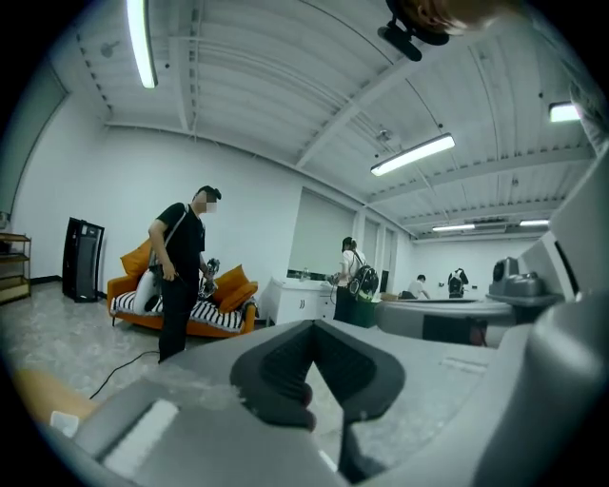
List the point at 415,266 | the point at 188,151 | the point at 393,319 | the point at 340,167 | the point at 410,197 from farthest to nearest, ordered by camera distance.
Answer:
the point at 415,266 → the point at 410,197 → the point at 340,167 → the point at 188,151 → the point at 393,319

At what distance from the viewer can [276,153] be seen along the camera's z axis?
205.6 cm

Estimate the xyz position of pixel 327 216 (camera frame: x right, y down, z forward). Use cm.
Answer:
(37.0, -67.6, 292.2)

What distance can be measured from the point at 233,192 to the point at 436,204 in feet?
13.646

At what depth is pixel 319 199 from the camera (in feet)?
9.248

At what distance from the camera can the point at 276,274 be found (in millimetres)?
2234

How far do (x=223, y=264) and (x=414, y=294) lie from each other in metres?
3.665

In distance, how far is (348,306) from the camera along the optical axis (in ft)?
5.507

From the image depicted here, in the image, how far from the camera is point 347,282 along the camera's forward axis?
1.689 m

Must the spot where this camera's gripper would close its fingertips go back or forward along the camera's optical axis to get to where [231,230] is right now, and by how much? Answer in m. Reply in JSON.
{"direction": "forward", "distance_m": 1.795}

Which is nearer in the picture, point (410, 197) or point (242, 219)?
point (242, 219)

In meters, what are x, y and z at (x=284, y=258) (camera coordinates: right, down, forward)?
(-0.404, 0.152, 2.306)

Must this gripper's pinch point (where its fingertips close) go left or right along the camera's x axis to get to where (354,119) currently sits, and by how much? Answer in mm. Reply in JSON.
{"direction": "right", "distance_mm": 527}

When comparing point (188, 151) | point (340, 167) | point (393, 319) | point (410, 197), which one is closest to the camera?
point (393, 319)

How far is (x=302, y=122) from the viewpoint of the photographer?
152.1cm

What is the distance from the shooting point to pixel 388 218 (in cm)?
362.2

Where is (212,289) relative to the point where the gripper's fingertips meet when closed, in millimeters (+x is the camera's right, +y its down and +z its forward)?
(-825, 289, 943)

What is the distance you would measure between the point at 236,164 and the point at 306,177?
1.255m

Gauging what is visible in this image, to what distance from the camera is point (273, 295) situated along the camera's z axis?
78.28 inches

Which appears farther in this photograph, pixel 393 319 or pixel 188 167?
pixel 188 167

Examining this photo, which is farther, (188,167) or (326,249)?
(326,249)

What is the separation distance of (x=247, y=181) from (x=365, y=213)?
272.5cm

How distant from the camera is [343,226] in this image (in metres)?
3.152

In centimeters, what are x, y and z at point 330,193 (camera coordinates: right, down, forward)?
(42.4, -113.8, 282.0)

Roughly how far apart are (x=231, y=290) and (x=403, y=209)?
4172 millimetres

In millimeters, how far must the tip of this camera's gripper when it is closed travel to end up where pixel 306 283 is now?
2162

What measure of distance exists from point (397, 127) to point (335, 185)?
4.879 ft
